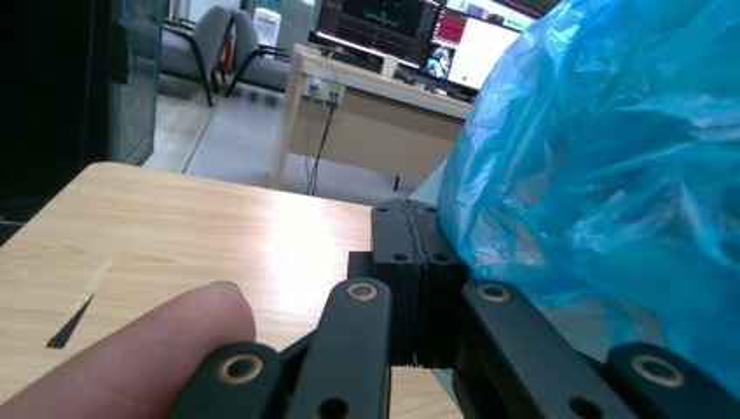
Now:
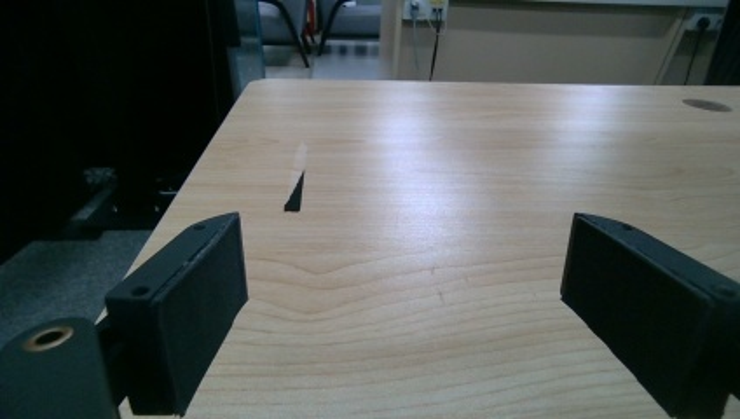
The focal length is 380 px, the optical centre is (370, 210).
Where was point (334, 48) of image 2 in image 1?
[244, 92]
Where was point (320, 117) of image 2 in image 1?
[145, 224]
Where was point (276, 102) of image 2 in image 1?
[108, 197]
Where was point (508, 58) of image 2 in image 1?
[392, 148]
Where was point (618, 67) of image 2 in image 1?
hidden
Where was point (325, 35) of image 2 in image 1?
[236, 79]
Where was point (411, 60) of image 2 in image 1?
[304, 131]
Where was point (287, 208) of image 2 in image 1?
[50, 344]
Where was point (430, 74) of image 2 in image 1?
[320, 147]
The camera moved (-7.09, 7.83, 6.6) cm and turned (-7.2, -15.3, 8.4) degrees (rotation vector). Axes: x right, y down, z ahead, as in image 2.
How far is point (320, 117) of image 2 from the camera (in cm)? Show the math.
In image 1: (145, 224)
Lens distortion: small
Without the rotation = (145, 224) rotated by (7.2, 15.3, -8.4) degrees = (266, 199)
Shift in y = 199 - 117 = 82 px
Pixels from centre = 199 - 210 = -11 px
Depth = (focal length * move down - pixels from centre * move ahead) / shift = (380 * 7.83 - (-11) * 6.6) / 82 = (2975.4 - (-72.6)) / 82 = 3048 / 82 = 37.2 cm
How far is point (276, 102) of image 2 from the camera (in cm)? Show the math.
In image 1: (108, 197)
Lens distortion: small
Without the rotation = (108, 197) rotated by (7.2, 15.3, -8.4) degrees = (233, 180)
Shift in y = 180 - 102 = 78 px
Pixels from centre = 180 - 210 = -30 px
Depth = (focal length * move down - pixels from centre * move ahead) / shift = (380 * 7.83 - (-30) * 6.6) / 78 = (2975.4 - (-198)) / 78 = 3173.4 / 78 = 40.7 cm
